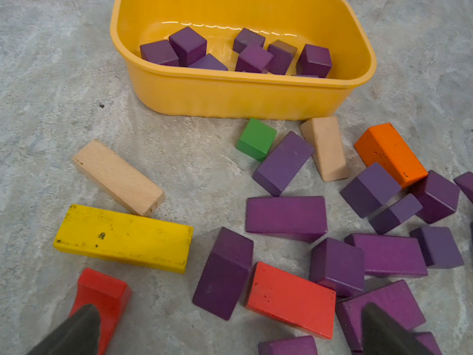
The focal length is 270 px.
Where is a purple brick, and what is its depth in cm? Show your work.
Pixel: (224, 277)
Opposite edges: (204, 264), (246, 283)
Apparent span = √((246 − 204)² + (283 − 264)²) = 46 px
True span ≈ 3.0 cm
Depth = focal length × true span ÷ apparent span = 270 × 3.0 ÷ 46 = 17.6 cm
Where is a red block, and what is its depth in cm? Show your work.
Pixel: (286, 297)
Opposite edges: (251, 284), (334, 316)
Apparent span = √((334 − 251)² + (316 − 284)²) = 89 px
True span ≈ 6.0 cm
Depth = focal length × true span ÷ apparent span = 270 × 6.0 ÷ 89 = 18.2 cm
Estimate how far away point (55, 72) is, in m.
0.271
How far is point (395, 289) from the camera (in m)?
0.203
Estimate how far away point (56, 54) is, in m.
0.284
